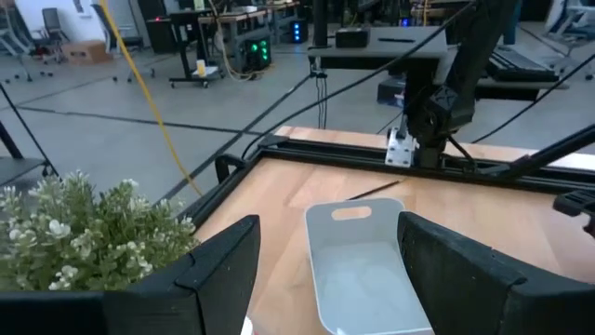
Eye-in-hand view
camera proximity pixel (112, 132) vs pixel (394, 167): pixel (394, 167)
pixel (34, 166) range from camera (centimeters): 220
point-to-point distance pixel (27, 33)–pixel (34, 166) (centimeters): 422
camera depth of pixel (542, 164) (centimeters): 52
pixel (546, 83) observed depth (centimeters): 87
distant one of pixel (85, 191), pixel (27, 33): pixel (27, 33)
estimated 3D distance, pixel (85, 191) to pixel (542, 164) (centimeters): 67
